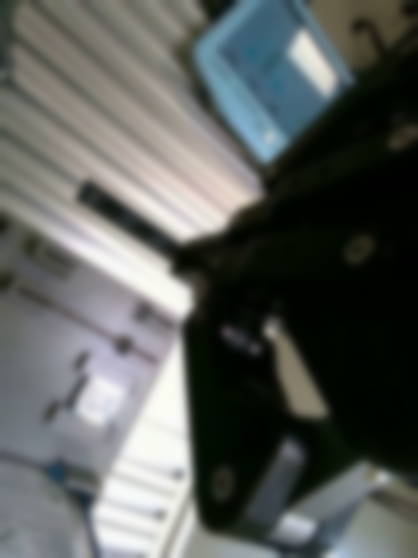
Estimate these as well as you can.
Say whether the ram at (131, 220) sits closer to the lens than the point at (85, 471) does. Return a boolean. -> True
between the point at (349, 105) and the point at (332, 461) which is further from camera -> point at (349, 105)
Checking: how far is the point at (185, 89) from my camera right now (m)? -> 0.386
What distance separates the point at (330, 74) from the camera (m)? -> 0.464
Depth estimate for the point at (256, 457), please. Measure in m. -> 0.068
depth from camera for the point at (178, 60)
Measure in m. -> 0.383
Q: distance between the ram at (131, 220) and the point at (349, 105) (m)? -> 0.089
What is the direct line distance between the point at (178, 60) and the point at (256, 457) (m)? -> 0.424
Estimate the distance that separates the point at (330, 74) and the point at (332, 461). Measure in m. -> 0.527
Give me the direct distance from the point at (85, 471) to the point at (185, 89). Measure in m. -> 0.398
